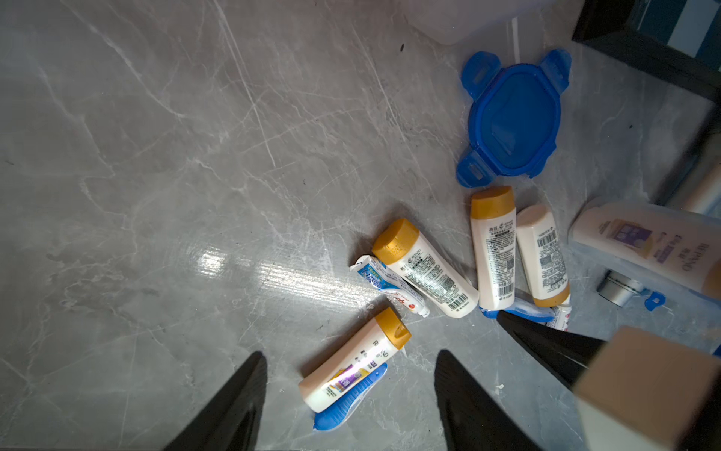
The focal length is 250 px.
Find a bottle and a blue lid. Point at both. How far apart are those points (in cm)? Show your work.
Bottle: at (404, 249), depth ≈ 21.6 cm
Blue lid: at (514, 118), depth ≈ 21.8 cm
Offset across the image ≈ 14.4 cm
Depth offset = 21.8 - 21.6 = 0.2 cm
Total distance = sqrt(offset across the image^2 + depth offset^2) = sqrt(14.4^2 + 0.2^2) = 14.4 cm
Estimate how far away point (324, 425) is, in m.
0.275
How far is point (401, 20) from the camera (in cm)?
18.4
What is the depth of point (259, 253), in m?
0.214
